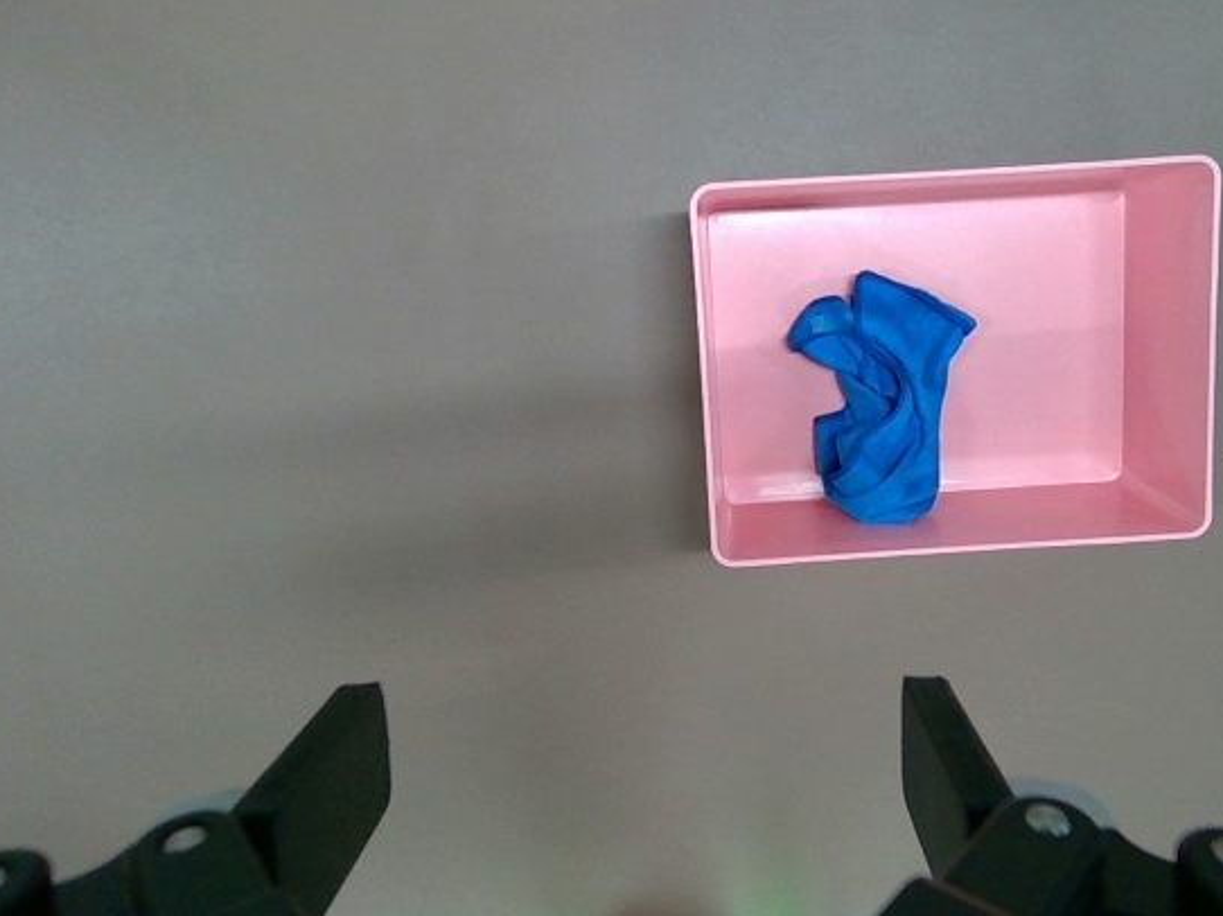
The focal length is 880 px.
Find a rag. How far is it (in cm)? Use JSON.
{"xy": [883, 395], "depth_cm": 60.6}
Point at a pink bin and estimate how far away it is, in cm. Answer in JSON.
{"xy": [1169, 341], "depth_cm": 57.7}
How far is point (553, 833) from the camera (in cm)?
69.4
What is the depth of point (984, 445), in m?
0.646
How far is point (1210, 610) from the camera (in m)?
0.663
